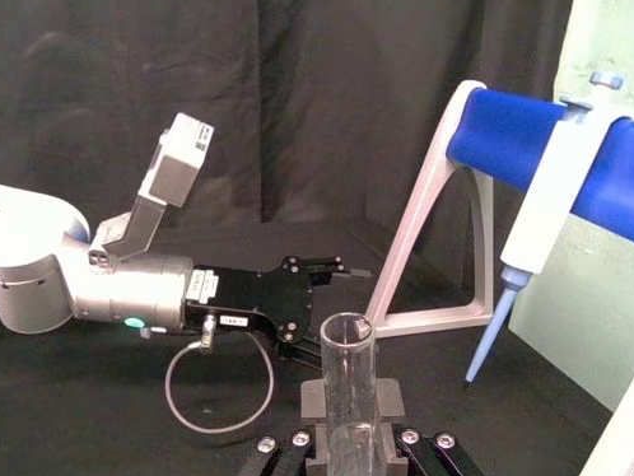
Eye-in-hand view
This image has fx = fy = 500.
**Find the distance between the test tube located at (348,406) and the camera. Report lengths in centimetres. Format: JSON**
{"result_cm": 14.0}

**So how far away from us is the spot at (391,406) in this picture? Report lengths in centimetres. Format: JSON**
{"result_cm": 14.4}

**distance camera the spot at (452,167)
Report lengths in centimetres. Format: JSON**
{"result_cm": 50.3}

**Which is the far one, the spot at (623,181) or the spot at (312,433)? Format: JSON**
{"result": "spot at (623,181)"}

